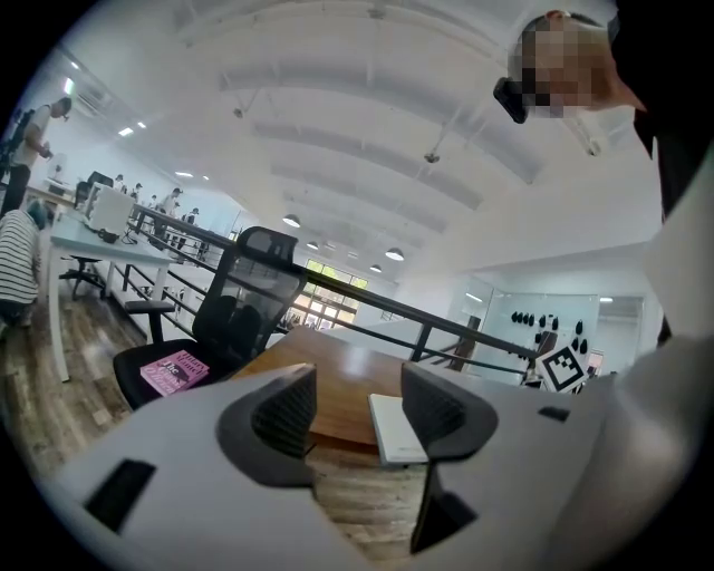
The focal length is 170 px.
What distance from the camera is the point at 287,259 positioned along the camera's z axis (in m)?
0.779

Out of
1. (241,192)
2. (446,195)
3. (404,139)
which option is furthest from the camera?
(241,192)

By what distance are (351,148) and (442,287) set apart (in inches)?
150.13

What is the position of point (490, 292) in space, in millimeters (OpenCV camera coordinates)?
(3549, 250, 3807)

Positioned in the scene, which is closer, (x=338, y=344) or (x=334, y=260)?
(x=338, y=344)

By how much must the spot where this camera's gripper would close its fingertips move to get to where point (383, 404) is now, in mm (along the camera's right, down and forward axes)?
(59, 257, 265)

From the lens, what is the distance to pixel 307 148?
3.133m

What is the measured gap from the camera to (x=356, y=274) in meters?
6.244

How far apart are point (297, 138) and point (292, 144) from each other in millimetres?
287

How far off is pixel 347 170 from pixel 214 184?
404.9 centimetres

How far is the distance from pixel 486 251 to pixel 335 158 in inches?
144.94

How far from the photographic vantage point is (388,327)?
2.420 meters

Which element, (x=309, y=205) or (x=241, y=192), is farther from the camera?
(x=309, y=205)

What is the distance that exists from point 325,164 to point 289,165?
1.075m

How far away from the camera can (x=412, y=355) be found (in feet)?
3.323

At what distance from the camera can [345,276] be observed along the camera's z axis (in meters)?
6.291

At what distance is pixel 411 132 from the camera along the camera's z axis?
211.4cm

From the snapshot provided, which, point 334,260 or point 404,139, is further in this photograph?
point 334,260

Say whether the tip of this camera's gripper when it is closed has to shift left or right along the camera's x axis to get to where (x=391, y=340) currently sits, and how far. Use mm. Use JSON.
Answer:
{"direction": "right", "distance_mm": 202}

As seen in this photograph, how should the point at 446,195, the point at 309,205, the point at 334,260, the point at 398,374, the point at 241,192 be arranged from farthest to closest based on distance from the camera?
the point at 334,260 → the point at 309,205 → the point at 241,192 → the point at 446,195 → the point at 398,374

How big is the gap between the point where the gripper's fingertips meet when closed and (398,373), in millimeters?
634

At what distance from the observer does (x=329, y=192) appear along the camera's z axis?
4.383 meters

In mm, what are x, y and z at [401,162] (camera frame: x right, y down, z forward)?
(875, -2421, 2878)

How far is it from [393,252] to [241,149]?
15.079ft

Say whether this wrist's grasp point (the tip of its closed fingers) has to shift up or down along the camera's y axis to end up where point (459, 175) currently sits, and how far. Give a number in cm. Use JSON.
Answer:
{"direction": "up", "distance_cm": 210.1}

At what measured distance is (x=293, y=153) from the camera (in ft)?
10.827

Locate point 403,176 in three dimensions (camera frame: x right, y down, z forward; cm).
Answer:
(99.3, -230.2, 320.7)
